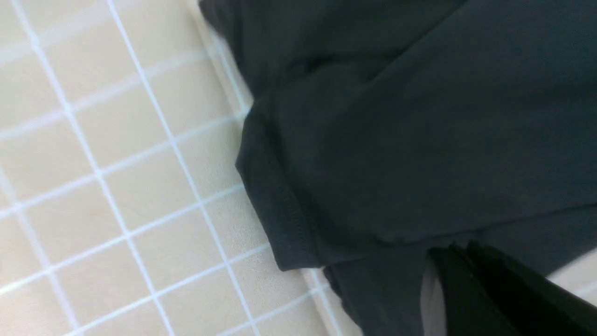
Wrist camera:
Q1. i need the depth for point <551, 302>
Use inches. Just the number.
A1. 3.3

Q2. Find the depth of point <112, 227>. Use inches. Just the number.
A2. 9.9

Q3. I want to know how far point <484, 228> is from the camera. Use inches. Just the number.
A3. 10.3

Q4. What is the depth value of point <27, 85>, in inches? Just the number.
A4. 9.4

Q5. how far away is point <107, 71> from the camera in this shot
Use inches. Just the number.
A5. 9.5

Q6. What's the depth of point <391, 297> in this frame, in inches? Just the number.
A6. 10.2

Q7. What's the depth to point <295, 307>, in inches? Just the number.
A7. 10.4

